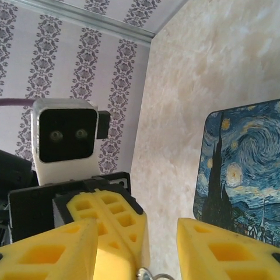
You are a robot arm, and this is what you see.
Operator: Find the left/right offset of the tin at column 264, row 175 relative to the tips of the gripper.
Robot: right by 10.5 cm
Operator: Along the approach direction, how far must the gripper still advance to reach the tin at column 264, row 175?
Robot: 8.7 cm
